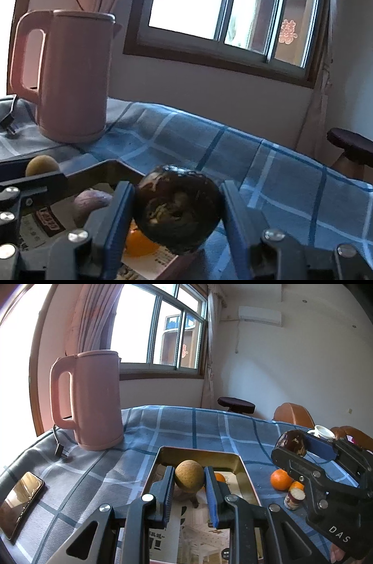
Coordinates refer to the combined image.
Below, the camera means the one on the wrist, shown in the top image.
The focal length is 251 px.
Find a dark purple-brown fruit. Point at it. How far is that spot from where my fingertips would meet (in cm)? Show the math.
Where the fingertips would meet: at (176, 192), depth: about 12.9 cm
Dark purple-brown fruit: at (180, 214), depth: about 9.9 cm
Forward = object depth - fingertip depth = 9.9 - 12.9 = -3.0 cm
Right of the fingertips: about 0.1 cm
Down from the fingertips: about 0.1 cm
Straight-line distance = sqrt(forward^2 + right^2 + down^2) = sqrt((-3.0)^2 + 0.1^2 + 0.1^2) = 3.0 cm
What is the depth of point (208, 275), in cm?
21.0
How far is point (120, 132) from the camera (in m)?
0.474
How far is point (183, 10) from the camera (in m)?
1.341
